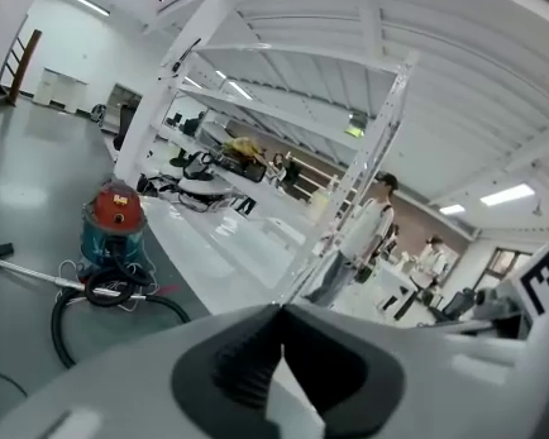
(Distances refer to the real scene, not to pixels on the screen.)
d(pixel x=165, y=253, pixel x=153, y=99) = 1.6 meters
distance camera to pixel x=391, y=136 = 1.1 meters
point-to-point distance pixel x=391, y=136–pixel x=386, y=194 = 1.0 meters
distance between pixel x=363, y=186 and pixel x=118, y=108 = 5.4 meters
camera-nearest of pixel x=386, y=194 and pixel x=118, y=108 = pixel x=386, y=194
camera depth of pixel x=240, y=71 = 1.6 meters
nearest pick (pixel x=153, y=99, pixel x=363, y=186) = pixel x=363, y=186
